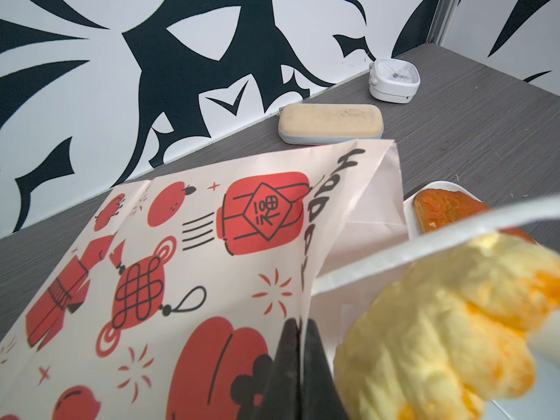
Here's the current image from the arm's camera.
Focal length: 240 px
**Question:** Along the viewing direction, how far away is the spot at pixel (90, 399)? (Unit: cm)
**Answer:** 14.4

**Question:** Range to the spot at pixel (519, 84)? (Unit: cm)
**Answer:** 44.6

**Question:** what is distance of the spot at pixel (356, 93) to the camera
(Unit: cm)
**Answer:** 48.4

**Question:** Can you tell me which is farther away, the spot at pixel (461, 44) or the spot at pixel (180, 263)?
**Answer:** spot at pixel (461, 44)

